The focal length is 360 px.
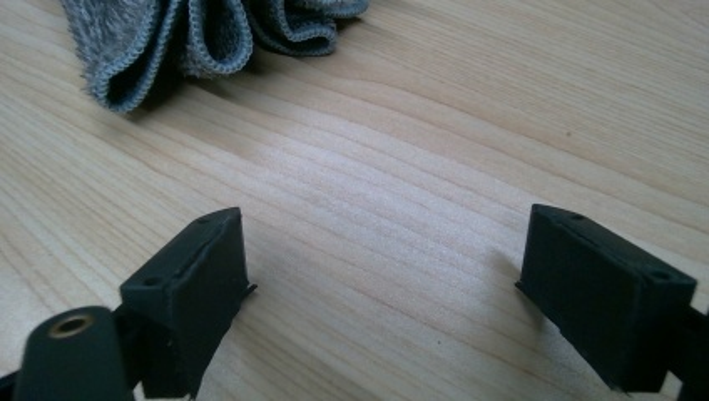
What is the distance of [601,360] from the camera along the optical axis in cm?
6.6

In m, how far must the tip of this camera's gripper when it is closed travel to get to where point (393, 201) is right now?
0.008

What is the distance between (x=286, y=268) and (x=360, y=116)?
0.061 m

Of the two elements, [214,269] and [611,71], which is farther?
[611,71]

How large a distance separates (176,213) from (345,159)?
0.186 ft

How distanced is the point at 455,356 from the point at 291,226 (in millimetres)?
59

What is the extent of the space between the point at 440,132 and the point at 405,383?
0.268 ft

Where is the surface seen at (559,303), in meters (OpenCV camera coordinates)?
(0.044, 0.022, 0.077)

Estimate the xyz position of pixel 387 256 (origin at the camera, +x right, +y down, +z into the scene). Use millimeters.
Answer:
(10, 16, 107)

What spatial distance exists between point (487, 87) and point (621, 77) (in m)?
0.054

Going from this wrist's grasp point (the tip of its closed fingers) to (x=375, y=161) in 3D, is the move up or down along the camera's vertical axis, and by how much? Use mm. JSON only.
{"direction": "up", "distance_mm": 20}

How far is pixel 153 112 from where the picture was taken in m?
0.135

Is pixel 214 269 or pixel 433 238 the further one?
pixel 433 238

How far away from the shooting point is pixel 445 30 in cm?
15.6

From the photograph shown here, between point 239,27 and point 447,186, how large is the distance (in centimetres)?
8.8

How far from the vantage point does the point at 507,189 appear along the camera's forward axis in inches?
4.62

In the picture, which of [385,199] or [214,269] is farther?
[385,199]

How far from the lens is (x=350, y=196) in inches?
4.60

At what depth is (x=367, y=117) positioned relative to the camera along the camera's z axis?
132mm

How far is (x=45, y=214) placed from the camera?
11.4 centimetres

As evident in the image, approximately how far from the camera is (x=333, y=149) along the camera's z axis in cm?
12.5

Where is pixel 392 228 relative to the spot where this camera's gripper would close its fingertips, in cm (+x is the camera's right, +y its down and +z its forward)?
(0.3, 0.2, -0.1)

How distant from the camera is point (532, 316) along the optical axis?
9.8 centimetres

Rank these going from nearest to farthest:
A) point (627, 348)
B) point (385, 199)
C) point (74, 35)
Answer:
1. point (627, 348)
2. point (385, 199)
3. point (74, 35)

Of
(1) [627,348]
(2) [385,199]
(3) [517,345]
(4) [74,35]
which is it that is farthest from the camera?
(4) [74,35]

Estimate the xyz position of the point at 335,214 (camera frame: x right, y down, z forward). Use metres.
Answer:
(-0.006, 0.005, 0.114)

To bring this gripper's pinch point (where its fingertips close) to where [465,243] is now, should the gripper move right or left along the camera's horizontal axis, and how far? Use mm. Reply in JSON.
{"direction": "right", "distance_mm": 25}
